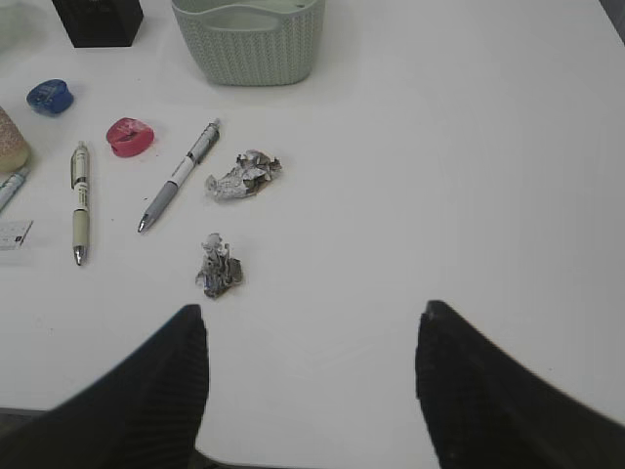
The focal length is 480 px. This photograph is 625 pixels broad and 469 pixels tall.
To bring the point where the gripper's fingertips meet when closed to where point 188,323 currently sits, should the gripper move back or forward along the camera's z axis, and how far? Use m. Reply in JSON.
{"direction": "back", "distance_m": 0.017}

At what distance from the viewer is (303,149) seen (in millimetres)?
471

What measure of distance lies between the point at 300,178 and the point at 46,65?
0.356 m

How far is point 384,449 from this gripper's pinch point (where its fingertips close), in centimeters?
22.6

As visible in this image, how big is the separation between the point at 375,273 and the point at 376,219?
0.177 feet

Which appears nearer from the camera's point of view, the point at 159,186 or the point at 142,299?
the point at 142,299

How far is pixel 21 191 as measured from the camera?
450 millimetres

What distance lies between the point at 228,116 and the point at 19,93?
245mm

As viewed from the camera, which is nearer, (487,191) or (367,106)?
(487,191)

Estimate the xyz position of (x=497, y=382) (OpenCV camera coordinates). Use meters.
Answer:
(0.031, 0.028, 0.081)

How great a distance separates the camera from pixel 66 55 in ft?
1.911

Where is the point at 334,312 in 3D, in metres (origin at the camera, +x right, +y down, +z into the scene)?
(0.015, 0.073, 0.364)

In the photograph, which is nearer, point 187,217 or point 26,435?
point 26,435

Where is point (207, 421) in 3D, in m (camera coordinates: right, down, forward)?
(-0.071, 0.136, 0.320)

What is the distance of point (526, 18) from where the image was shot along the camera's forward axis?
589 mm

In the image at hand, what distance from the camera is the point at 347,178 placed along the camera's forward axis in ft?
1.463

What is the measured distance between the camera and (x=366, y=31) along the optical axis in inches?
23.20

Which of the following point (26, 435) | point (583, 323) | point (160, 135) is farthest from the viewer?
point (160, 135)

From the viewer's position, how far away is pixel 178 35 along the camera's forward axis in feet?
1.968

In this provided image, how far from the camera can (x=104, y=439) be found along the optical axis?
66mm

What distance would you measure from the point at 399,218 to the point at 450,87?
0.189 m

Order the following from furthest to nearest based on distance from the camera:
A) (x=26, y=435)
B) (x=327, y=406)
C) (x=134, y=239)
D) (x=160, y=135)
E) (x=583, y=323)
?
1. (x=160, y=135)
2. (x=134, y=239)
3. (x=583, y=323)
4. (x=327, y=406)
5. (x=26, y=435)

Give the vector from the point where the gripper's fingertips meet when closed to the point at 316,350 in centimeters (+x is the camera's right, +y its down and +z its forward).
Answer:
(0.3, 7.2, 22.5)

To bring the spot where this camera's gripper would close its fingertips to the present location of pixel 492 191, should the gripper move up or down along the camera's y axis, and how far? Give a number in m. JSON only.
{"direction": "up", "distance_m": 0.048}

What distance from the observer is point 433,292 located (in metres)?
0.371

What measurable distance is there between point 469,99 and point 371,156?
13.3 cm

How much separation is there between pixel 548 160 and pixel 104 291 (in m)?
0.404
